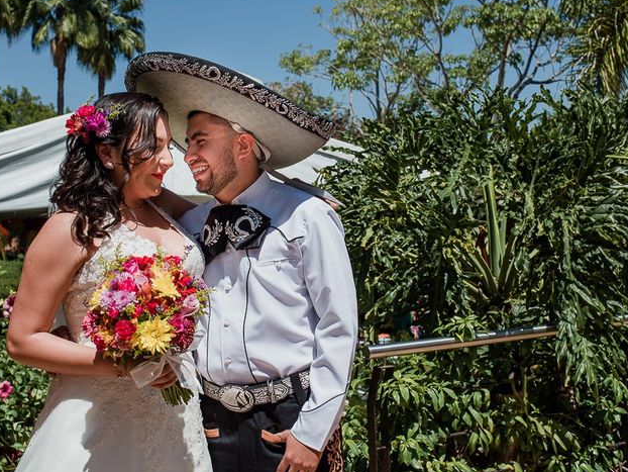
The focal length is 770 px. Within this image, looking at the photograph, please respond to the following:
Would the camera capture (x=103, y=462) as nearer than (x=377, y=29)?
Yes

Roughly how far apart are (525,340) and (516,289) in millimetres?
304

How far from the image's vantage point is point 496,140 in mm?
3696

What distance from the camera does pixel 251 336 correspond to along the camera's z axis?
2.22m

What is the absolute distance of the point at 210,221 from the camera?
7.85ft

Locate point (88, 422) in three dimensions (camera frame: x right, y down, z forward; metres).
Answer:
(-0.61, 0.51, 2.10)

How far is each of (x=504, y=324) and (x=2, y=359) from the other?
2712 millimetres

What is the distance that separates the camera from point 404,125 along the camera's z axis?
368cm

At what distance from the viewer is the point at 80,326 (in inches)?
84.2

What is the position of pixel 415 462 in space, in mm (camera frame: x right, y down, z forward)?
(417, 929, 3177)

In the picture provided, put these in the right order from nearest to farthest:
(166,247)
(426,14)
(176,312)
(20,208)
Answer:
(176,312) → (166,247) → (20,208) → (426,14)

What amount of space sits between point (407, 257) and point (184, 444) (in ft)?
5.30

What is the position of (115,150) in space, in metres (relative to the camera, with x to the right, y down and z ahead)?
(-0.57, -0.25, 2.22)

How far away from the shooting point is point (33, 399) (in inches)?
158

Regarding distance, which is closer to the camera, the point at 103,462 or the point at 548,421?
the point at 103,462

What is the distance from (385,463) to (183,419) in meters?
1.16

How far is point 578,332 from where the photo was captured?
3193mm

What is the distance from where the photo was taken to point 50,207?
7.58 feet

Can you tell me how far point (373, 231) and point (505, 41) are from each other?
1665 centimetres

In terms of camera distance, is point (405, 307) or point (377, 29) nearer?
point (405, 307)

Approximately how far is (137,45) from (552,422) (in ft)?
104

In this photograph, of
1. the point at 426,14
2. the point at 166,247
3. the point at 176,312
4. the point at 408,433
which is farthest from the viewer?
the point at 426,14

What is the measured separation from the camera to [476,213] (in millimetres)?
3778
